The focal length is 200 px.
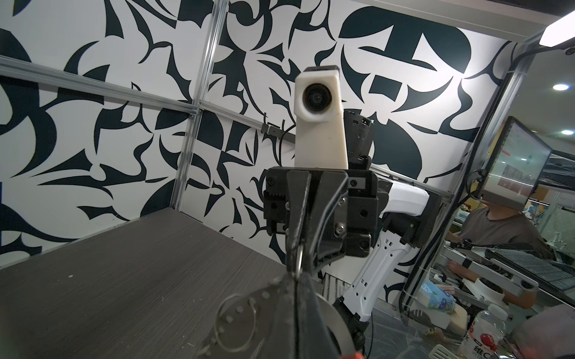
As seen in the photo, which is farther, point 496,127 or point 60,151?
point 496,127

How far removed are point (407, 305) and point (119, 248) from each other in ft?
3.19

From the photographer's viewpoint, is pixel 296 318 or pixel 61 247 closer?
pixel 296 318

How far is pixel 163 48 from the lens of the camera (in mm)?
647

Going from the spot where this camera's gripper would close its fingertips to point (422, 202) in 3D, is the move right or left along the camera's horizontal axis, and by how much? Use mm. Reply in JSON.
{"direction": "right", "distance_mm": 254}

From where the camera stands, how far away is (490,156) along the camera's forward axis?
51.8 cm

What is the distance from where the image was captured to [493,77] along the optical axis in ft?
2.05

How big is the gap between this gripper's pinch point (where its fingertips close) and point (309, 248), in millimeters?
19

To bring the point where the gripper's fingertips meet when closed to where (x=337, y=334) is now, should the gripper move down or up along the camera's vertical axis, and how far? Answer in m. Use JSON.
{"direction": "down", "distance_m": 0.081}

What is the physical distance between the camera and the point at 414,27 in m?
0.66

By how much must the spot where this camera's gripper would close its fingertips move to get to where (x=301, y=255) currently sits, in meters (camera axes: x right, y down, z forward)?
(0.004, -0.011, 0.007)

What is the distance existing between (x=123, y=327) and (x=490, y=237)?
1.66 meters

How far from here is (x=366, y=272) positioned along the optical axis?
0.47 meters

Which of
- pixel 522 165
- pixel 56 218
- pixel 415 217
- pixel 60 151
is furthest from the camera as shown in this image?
pixel 522 165

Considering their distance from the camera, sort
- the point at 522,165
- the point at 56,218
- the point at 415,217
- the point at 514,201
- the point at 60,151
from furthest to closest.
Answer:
the point at 514,201 > the point at 522,165 > the point at 56,218 > the point at 60,151 > the point at 415,217

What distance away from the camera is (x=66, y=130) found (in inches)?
19.58

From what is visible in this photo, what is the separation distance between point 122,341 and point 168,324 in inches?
3.07

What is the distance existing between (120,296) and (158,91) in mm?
575

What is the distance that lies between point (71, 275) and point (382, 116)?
966mm

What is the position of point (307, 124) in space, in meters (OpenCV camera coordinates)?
(0.011, -0.039, 0.176)

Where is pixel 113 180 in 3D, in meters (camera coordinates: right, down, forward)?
(-0.583, 0.026, 0.645)

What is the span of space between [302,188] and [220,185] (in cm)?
81.1

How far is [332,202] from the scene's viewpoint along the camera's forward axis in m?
0.14

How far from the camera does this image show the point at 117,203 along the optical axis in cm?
67.8

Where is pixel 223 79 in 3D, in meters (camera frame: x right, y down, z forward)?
(-0.295, -0.356, 0.830)

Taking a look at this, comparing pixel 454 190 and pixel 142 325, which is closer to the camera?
pixel 142 325

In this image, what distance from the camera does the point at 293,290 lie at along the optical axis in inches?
3.10
